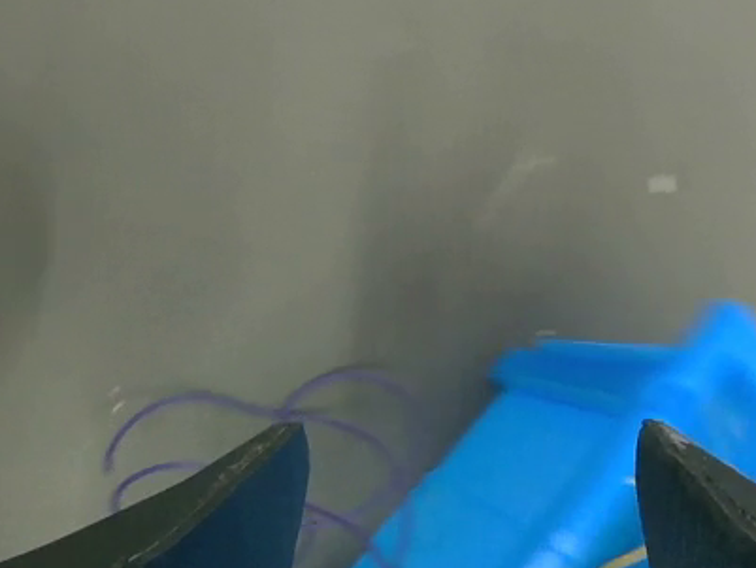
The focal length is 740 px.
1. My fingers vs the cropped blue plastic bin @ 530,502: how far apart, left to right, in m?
Estimate: 0.02 m right.
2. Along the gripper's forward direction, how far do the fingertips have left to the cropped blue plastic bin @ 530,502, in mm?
Roughly 25 mm.
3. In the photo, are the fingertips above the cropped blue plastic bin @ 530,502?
Yes.
